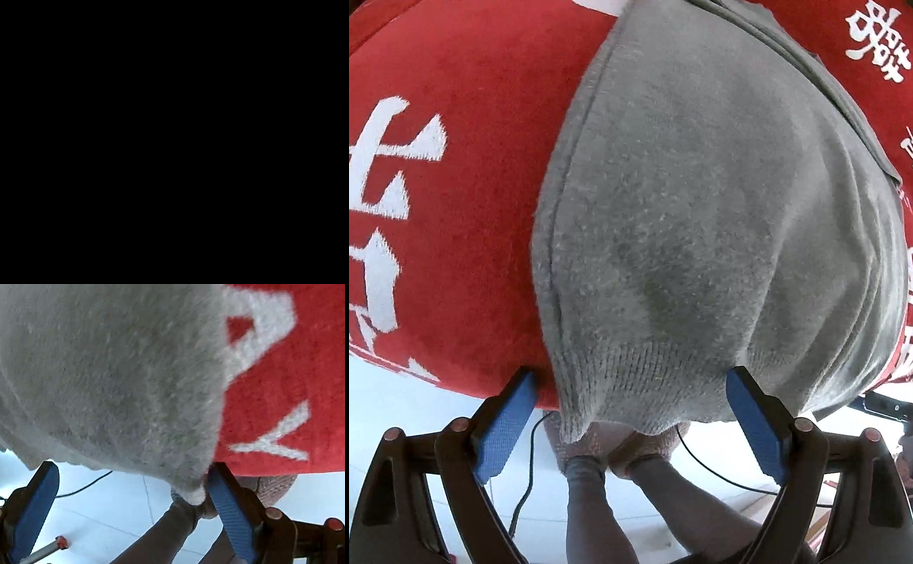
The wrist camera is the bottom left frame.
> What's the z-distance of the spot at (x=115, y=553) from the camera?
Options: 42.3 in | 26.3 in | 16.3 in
42.3 in
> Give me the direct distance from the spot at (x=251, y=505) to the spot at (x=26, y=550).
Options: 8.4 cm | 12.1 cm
8.4 cm
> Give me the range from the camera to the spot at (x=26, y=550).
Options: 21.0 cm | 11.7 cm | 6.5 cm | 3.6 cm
6.5 cm
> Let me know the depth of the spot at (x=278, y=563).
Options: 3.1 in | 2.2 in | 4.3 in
2.2 in
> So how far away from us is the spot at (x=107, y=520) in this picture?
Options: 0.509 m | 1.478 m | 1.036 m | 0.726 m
1.036 m
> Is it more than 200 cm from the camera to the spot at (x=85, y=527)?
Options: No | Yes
No
